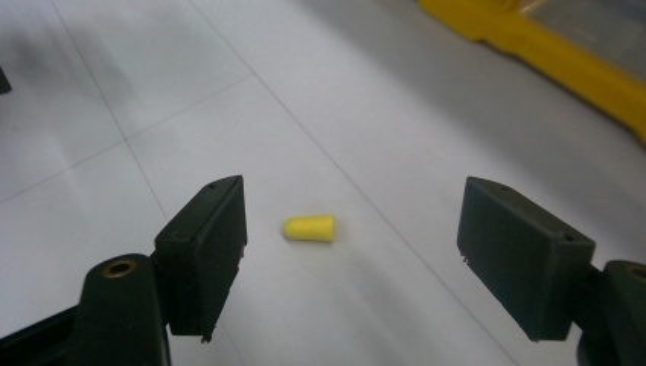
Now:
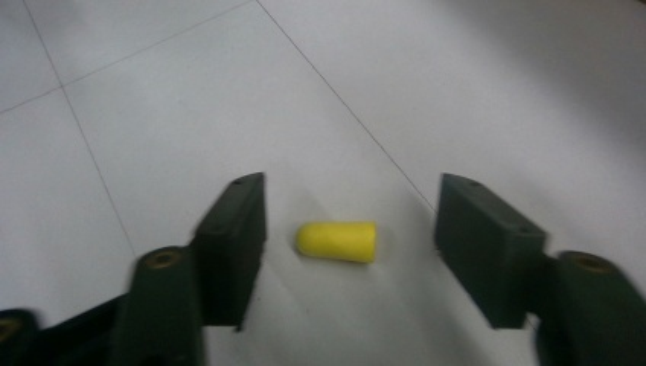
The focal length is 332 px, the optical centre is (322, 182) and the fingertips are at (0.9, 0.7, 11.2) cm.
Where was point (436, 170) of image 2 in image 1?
[376, 180]
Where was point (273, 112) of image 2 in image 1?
[268, 149]
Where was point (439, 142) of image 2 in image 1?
[379, 163]
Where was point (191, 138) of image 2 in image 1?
[214, 169]
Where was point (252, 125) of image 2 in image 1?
[254, 159]
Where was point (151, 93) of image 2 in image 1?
[186, 141]
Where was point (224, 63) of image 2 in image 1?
[234, 118]
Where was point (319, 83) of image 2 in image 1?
[299, 128]
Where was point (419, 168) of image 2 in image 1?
[365, 180]
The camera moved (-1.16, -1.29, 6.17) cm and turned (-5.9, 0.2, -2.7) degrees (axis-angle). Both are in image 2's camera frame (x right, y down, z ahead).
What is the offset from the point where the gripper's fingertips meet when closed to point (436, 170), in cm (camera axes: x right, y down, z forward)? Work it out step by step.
Same point in image 1: (376, 180)
Lens distortion: small
Without the rotation = (376, 180) rotated by (5.9, -0.2, 2.7) degrees = (376, 148)
Disparity in x = 376 − 436 = -60 px
Pixels from centre = 376 − 322 = 54 px
Depth = (focal length × move right − pixels from centre × move ahead) ÷ disparity = (332 × (-1.16) − 54 × 6.17) ÷ (-60) = (-385.12 − 333.18) ÷ (-60) = -718.3 ÷ (-60) = 12.0 cm
Right of the camera = (x − centre x) × depth ÷ focal length = (436 − 322) × 12.0 ÷ 332 = 4.1 cm
Down from the camera = (y − centre y) × depth ÷ focal length = (170 − 182) × 12.0 ÷ 332 = -0.4 cm
From the fingertips = (right, down, depth) − fingertips = (4.1, -0.4, 12.0) − (0.9, 0.7, 11.2) = (3.2, -1.1, 0.8) cm
Would closing now pinch that exact spot? maybe
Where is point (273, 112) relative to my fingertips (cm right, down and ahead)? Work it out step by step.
Same point in image 1: (268, 149)
Lens distortion: small
Without the rotation = (268, 149) rotated by (5.9, -0.2, 2.7) degrees = (268, 111)
Disparity in x = 268 − 273 = -5 px, too small to triangulate
Depth by eye ≈ 13.2 cm
Right of the camera = (x − centre x) × depth ÷ focal length = (273 − 322) × 13.2 ÷ 332 = -1.9 cm
Down from the camera = (y − centre y) × depth ÷ focal length = (112 − 182) × 13.2 ÷ 332 = -2.8 cm
From the fingertips = (right, down, depth) − fingertips = (-1.9, -2.8, 13.2) − (0.9, 0.7, 11.2) = (-2.8, -3.5, 2.0) cm
Would closing now pinch that exact spot? no
